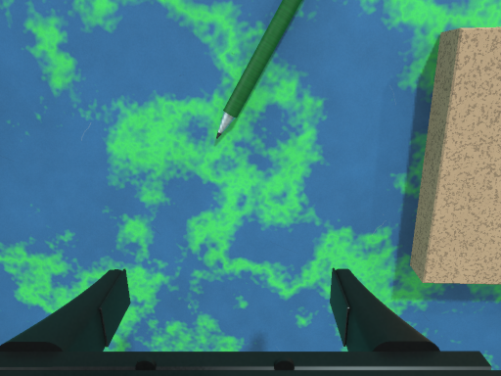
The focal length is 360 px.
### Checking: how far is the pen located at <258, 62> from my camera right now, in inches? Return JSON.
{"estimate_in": 7.0}

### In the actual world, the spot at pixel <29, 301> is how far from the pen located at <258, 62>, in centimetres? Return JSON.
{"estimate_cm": 21.4}

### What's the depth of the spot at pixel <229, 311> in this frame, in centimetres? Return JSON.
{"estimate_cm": 23.4}

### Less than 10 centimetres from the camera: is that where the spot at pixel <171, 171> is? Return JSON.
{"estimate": false}

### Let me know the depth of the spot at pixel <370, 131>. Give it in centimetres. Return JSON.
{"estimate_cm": 19.4}

